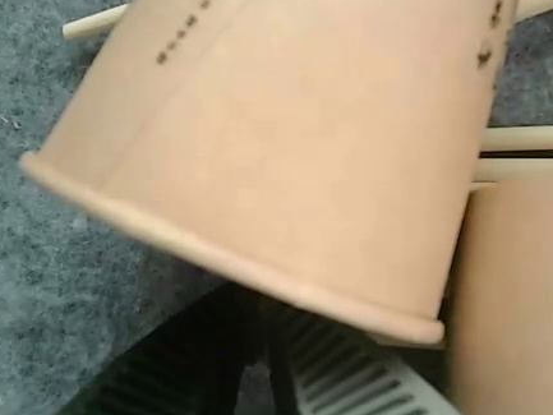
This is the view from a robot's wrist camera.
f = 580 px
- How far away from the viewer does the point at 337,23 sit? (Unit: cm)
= 7.1
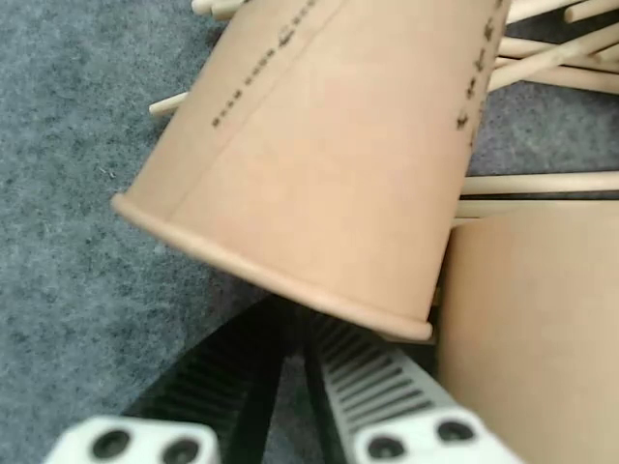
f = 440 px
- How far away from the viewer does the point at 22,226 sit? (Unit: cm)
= 15.0
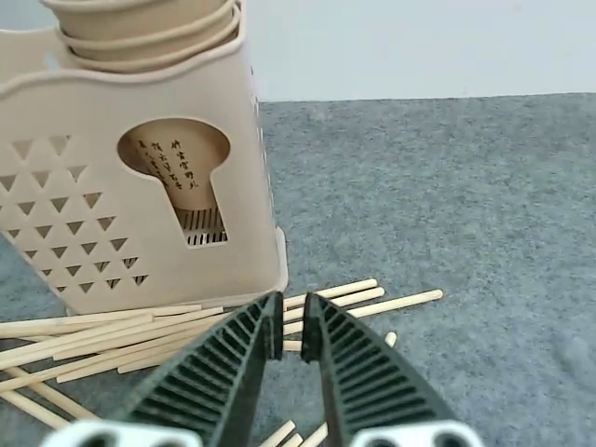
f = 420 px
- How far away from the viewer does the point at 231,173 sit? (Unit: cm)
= 19.9
